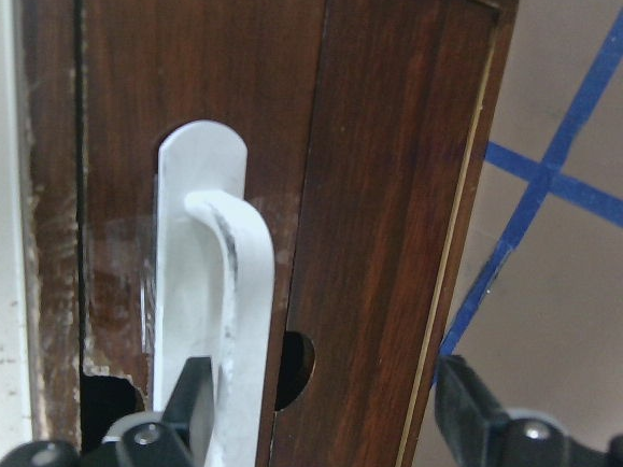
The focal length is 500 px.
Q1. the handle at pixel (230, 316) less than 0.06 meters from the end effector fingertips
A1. Yes

